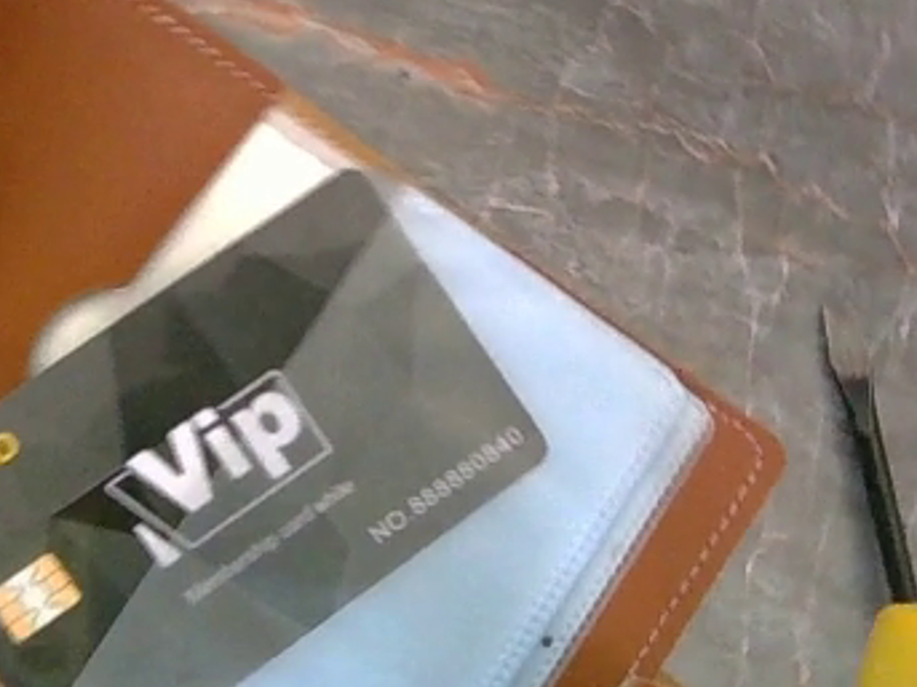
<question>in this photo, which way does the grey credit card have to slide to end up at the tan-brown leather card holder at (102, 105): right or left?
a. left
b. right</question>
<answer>a.</answer>
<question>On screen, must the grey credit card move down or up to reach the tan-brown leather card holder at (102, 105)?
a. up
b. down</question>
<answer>a.</answer>
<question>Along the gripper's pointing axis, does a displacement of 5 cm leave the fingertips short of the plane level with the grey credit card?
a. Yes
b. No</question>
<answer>a.</answer>
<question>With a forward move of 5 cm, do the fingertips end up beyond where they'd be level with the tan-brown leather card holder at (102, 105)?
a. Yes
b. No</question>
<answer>b.</answer>
